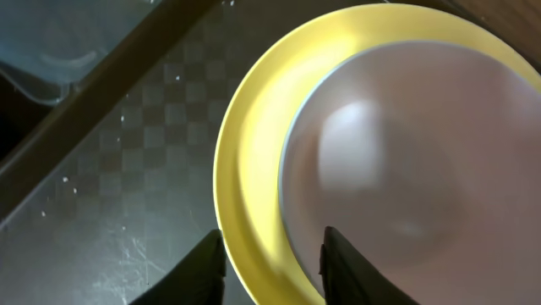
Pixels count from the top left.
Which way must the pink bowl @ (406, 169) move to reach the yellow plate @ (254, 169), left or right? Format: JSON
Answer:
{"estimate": "left"}
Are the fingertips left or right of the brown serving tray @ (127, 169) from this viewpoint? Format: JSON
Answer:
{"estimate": "right"}
